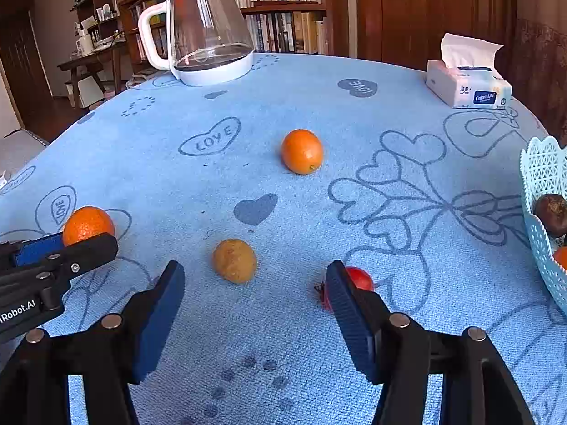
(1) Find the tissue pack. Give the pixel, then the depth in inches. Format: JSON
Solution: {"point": [467, 89], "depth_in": 11.2}
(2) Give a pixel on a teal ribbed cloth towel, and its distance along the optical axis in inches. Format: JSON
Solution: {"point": null, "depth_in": null}
